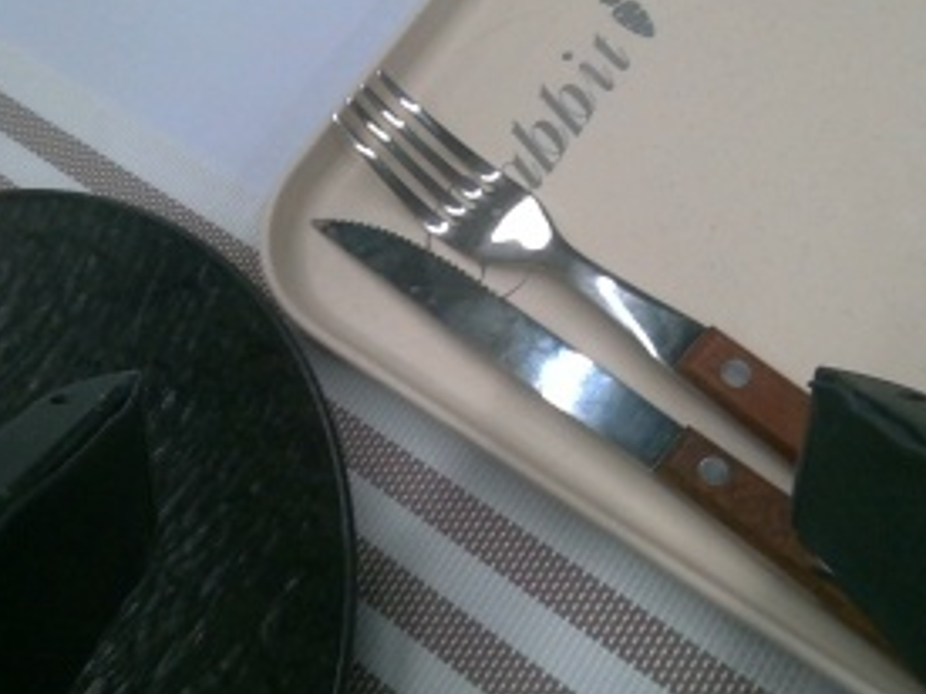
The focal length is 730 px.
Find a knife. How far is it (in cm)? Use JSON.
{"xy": [691, 466], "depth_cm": 15.6}
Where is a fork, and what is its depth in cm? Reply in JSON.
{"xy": [473, 207], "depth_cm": 19.4}
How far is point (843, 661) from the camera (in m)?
0.141
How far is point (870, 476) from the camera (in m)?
0.082
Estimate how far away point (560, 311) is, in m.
0.180
